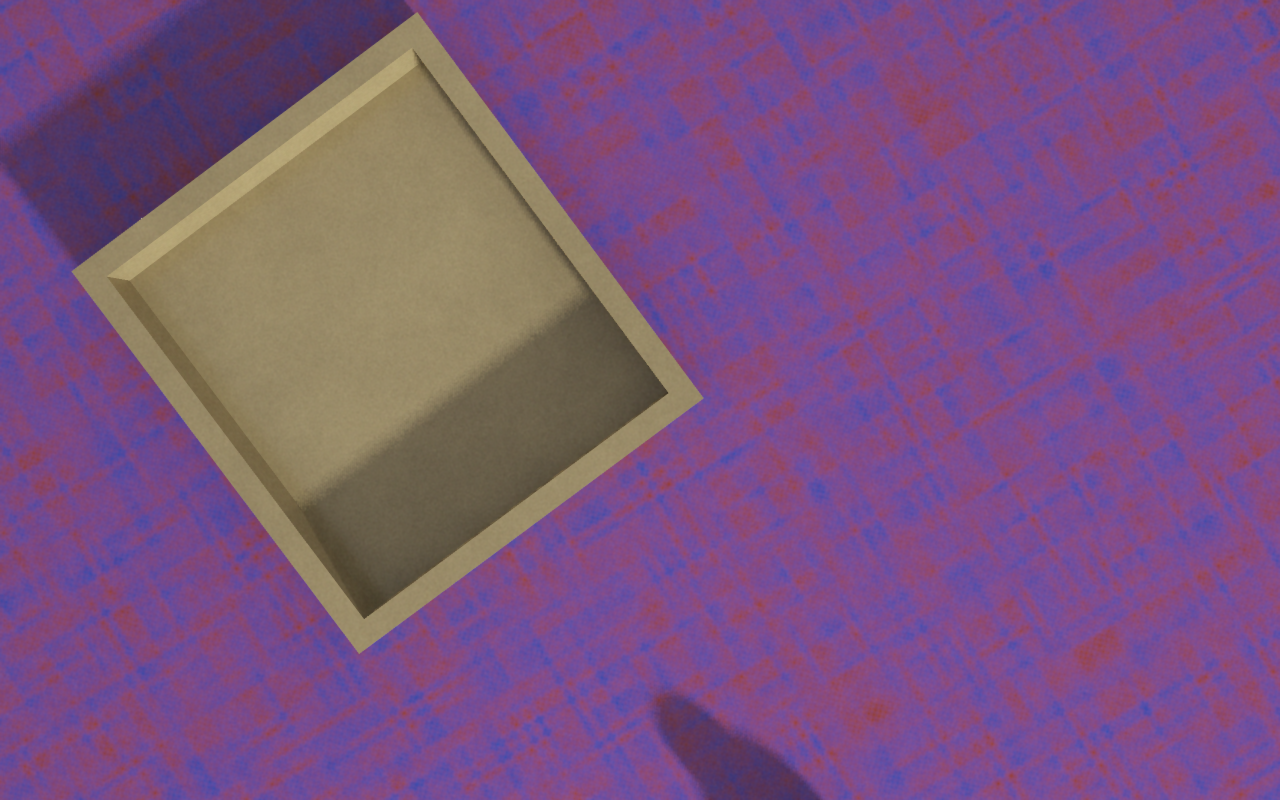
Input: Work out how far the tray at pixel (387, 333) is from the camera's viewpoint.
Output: The camera's distance to the tray at pixel (387, 333) comes out to 32.1 cm.
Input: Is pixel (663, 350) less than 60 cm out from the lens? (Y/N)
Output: Y
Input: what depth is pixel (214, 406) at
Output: The camera is separated from pixel (214, 406) by 31.4 cm.
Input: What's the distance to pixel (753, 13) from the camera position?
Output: The z-distance from the camera to pixel (753, 13) is 32.2 cm.
